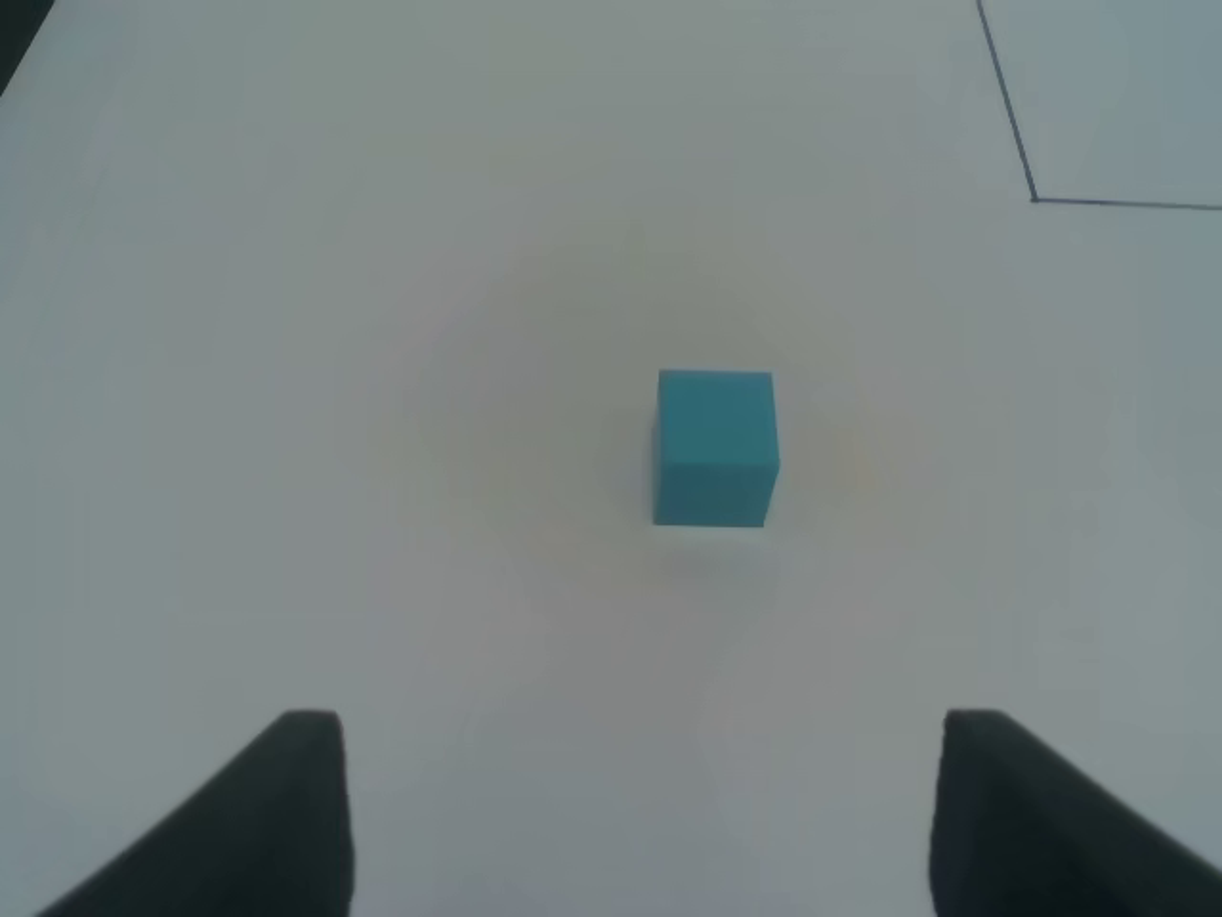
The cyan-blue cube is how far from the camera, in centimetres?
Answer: It's about 38.1cm away.
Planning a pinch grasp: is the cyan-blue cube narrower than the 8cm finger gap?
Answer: Yes
